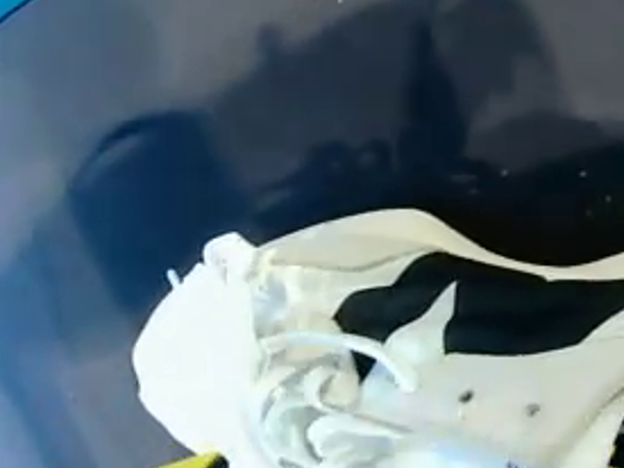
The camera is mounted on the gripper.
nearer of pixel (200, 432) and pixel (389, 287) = pixel (389, 287)
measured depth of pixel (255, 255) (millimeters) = 162
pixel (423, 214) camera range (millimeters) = 185
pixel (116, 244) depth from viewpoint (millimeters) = 275
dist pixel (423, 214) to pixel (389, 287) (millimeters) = 49
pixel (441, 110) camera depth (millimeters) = 188
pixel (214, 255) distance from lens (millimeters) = 166
